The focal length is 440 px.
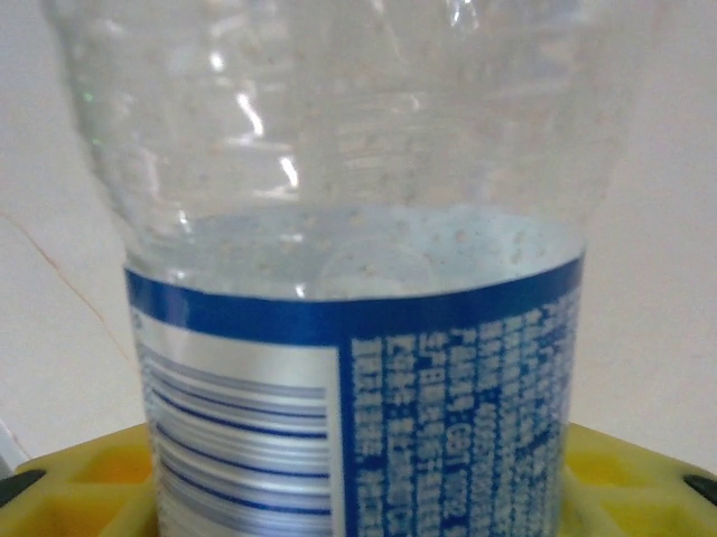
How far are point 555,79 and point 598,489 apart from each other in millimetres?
97

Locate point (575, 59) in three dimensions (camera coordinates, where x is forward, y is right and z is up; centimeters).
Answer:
(11.1, 5.6, 5.3)

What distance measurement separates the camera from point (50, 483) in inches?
2.39

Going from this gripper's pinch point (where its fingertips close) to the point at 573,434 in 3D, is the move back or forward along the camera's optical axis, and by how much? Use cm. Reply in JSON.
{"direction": "back", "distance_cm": 1.8}

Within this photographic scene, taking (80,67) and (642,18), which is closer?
(642,18)

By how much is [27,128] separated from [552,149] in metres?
0.16

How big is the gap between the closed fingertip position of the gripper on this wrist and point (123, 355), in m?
0.09

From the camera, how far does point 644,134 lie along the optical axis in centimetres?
11.0

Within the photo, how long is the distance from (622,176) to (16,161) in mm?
182

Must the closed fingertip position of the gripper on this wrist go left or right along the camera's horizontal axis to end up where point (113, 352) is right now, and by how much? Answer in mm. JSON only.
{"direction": "left", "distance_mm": 79}

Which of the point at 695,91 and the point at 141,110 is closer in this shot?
the point at 695,91

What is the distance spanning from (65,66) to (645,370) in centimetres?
19.1

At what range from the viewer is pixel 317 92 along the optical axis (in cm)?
12.4

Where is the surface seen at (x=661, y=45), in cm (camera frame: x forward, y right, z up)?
(10.8, 7.6, 5.5)

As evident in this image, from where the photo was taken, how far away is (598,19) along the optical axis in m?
0.11

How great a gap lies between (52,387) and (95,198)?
6.5cm

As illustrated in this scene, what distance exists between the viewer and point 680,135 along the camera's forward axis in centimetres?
10.9

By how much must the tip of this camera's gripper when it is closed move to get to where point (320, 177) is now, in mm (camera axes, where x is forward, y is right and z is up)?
(28, -11, 59)

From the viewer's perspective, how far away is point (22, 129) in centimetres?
14.1

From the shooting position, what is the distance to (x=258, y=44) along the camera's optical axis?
0.411 ft

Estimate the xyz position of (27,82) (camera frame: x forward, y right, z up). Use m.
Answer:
(0.139, -0.105, 0.059)

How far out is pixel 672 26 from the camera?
0.11 metres

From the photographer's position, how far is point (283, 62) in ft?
0.41
